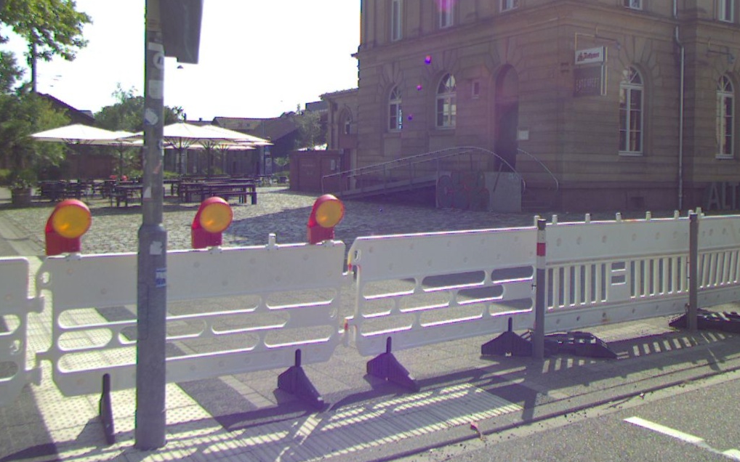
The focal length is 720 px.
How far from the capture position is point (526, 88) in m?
21.5

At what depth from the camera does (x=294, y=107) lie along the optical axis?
38.8m

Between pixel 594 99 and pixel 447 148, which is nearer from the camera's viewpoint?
pixel 594 99

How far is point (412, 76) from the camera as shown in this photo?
2675 cm

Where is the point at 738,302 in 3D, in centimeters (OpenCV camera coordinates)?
(414, 77, 808)

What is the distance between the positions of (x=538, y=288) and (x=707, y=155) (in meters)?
16.5

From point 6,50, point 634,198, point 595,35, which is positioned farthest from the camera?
point 6,50

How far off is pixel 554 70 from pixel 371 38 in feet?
35.6

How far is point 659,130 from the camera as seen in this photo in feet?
72.9

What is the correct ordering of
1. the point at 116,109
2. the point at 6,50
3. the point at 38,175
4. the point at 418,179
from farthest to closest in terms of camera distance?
the point at 116,109, the point at 6,50, the point at 38,175, the point at 418,179

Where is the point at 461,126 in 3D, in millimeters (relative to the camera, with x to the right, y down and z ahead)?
(3147, -3457, 24299)

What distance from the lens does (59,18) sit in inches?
987

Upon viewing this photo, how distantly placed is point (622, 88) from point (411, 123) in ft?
27.2

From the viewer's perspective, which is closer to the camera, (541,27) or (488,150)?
(541,27)

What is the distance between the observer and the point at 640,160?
2193 cm

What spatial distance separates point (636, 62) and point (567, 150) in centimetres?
419

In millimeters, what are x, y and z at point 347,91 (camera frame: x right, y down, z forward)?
(-1305, -7903, 41807)

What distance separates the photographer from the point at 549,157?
20852 millimetres

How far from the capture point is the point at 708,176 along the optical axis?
22877 millimetres

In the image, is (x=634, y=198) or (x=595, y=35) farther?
(x=634, y=198)

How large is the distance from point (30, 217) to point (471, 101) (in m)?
14.0

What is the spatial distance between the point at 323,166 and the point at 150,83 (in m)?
30.8

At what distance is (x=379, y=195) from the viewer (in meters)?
27.8
